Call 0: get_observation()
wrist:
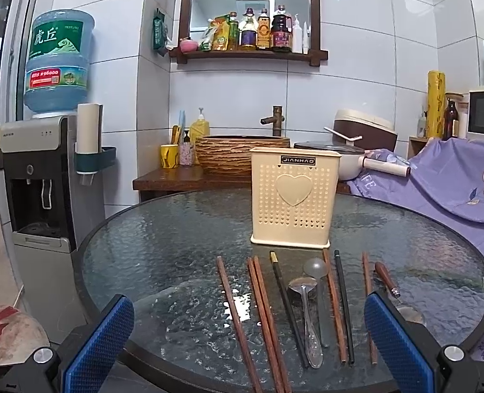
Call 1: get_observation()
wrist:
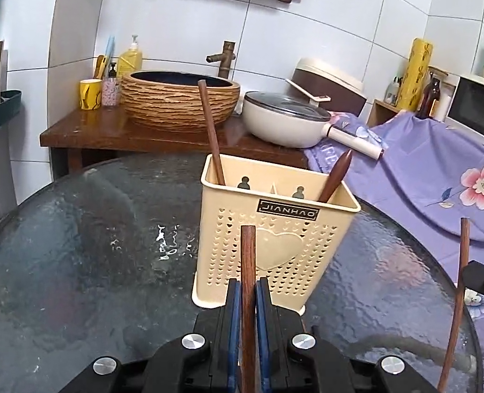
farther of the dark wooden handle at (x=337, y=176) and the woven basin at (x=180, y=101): the woven basin
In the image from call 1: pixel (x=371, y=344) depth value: 11.5 inches
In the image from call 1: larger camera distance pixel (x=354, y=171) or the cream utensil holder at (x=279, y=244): pixel (x=354, y=171)
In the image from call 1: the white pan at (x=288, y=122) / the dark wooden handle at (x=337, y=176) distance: 21.0 inches
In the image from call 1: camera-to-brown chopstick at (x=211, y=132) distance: 10.9 inches
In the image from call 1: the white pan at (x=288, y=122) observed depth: 30.9 inches
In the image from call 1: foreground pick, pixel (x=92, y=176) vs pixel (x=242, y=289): pixel (x=242, y=289)
